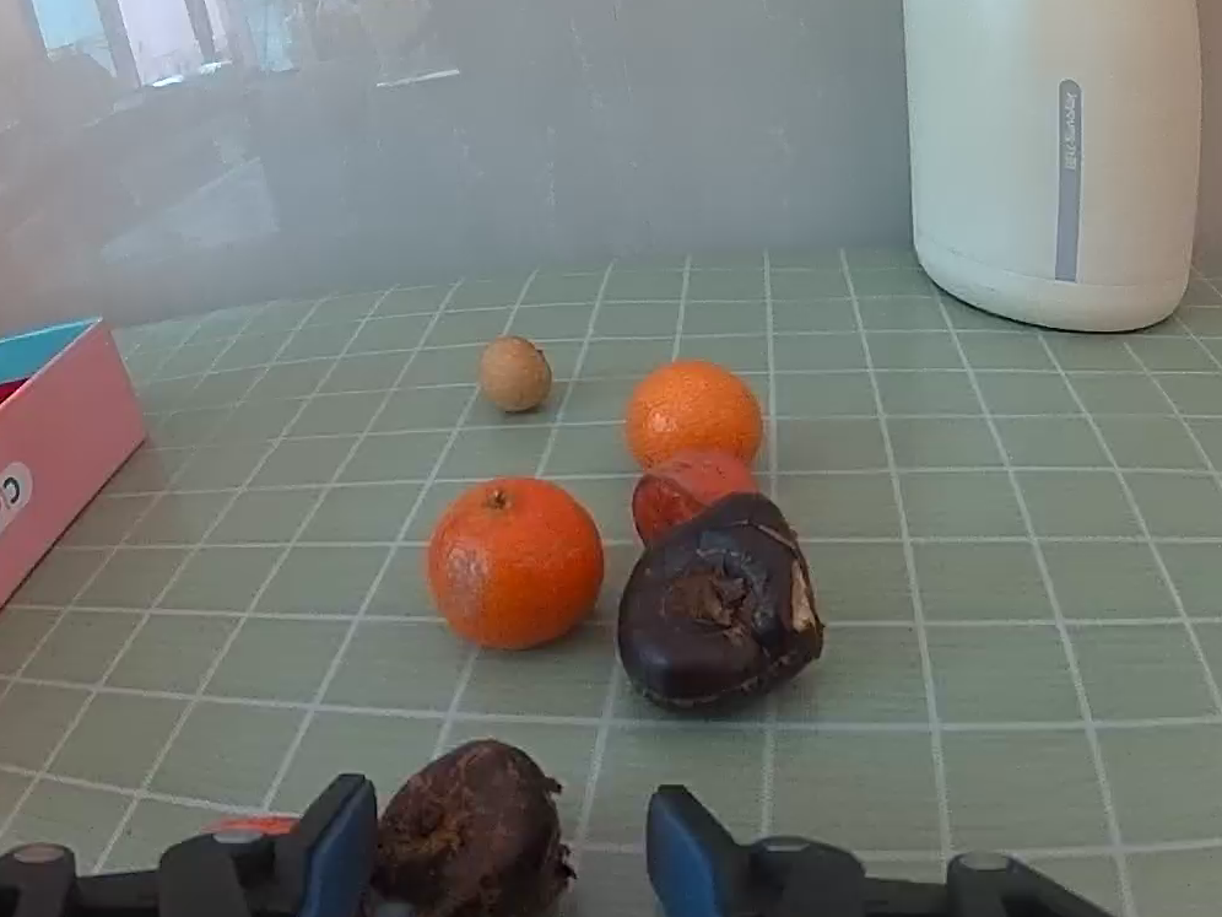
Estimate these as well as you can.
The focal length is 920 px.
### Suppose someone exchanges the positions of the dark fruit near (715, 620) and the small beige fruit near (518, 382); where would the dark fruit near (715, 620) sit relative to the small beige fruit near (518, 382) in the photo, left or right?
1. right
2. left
2. left

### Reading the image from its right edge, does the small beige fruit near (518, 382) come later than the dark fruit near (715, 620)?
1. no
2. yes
2. yes

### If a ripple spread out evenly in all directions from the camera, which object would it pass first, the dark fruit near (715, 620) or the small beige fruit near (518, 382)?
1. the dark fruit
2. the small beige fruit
1. the dark fruit

